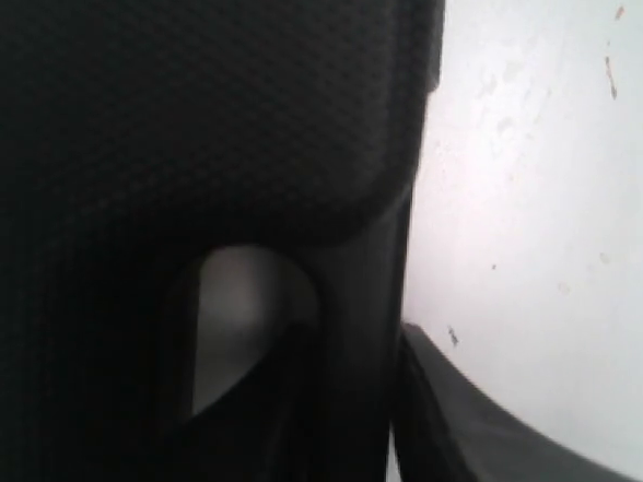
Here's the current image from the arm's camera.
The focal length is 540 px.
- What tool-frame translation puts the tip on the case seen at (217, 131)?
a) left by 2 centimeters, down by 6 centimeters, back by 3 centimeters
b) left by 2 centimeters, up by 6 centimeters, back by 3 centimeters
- b
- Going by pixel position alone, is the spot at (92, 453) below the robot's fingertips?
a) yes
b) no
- a
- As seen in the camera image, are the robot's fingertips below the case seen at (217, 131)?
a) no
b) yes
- b
